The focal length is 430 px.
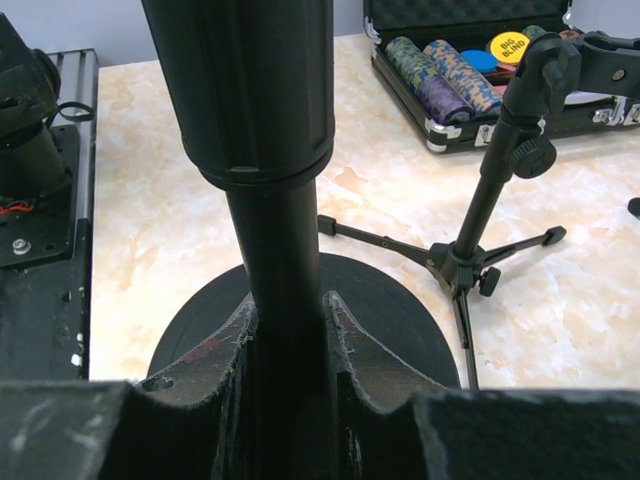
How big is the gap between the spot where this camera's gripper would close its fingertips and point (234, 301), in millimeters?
30

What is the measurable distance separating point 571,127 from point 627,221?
0.412 ft

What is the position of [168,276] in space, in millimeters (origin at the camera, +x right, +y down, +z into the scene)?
(-123, 30, 346)

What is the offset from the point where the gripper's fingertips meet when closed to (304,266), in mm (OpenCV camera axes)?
(4, -15, -48)

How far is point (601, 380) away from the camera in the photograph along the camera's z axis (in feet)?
0.970

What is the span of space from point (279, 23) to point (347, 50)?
61.9 centimetres

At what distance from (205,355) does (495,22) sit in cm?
66.9

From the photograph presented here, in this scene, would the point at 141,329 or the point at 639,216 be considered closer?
the point at 141,329

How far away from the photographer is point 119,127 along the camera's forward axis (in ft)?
1.594

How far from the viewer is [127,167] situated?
438mm

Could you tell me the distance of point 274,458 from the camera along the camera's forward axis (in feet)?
0.384

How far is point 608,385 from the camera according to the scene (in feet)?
0.961

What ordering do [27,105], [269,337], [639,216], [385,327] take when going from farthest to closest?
[639,216], [27,105], [385,327], [269,337]

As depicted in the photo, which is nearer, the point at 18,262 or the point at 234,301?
the point at 234,301

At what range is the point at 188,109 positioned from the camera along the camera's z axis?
0.072 meters

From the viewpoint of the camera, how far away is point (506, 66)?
1.837 ft

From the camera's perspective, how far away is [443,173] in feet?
1.451

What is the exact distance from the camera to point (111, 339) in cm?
30.5

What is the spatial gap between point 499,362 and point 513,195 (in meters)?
0.187

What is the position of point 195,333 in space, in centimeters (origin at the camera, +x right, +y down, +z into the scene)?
(-4.6, 3.4, 15.7)

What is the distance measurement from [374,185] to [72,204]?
0.930ft

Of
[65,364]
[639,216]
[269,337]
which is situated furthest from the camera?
[639,216]

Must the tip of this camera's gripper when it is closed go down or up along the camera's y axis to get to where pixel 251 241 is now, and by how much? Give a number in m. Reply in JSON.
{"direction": "up", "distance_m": 0.021}

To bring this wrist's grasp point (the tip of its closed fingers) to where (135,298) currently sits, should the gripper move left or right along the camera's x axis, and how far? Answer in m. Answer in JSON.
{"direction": "left", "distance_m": 0.135}

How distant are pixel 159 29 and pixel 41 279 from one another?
34.3 cm

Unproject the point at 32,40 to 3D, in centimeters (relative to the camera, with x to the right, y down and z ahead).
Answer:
(-39.8, -27.6, 58.4)

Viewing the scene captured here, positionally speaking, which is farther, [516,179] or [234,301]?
[516,179]
